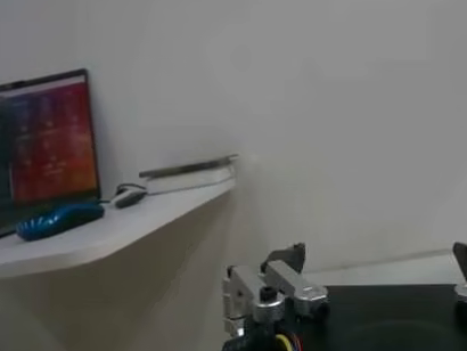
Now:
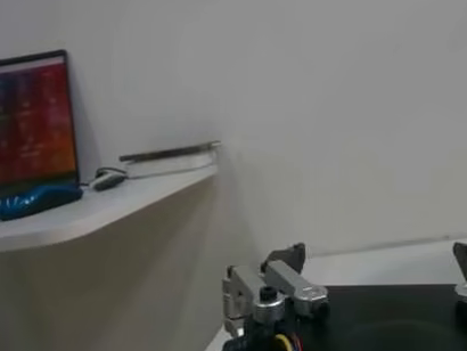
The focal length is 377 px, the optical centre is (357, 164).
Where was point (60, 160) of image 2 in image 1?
[82, 178]
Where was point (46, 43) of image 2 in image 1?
[67, 62]
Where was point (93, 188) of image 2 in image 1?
[115, 205]
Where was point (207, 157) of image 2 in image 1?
[226, 172]
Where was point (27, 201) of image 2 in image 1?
[51, 221]
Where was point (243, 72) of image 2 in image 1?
[259, 85]
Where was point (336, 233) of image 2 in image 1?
[356, 245]
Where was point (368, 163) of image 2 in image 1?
[387, 173]
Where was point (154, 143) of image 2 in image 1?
[172, 158]
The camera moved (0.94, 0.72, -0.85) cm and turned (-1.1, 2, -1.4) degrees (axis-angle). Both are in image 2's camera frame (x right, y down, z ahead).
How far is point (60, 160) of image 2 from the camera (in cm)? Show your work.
Match in image 1: (82, 178)
Lens distortion: small
With the camera's turn undone = (82, 178) rotated by (1.1, -2, 1.4) degrees = (61, 164)
Parallax in y = 164 - 160 = 4 px, too small to triangulate
Depth by eye ≈ 71.0 cm
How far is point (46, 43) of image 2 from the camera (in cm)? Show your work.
Match in image 1: (67, 62)
Lens distortion: too large to triangulate
Depth by eye ≈ 71.0 cm
